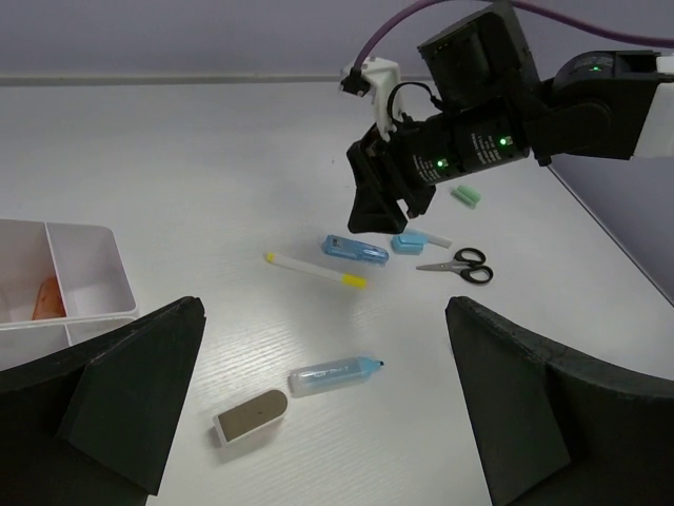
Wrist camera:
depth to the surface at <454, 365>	48 centimeters.
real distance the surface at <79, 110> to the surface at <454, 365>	56 centimeters.
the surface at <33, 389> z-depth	7 centimeters.
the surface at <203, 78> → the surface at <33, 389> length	68 centimeters.
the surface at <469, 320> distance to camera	13 centimeters.
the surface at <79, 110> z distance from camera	52 centimeters.
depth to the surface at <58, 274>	31 centimeters.
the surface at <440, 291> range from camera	54 centimeters.
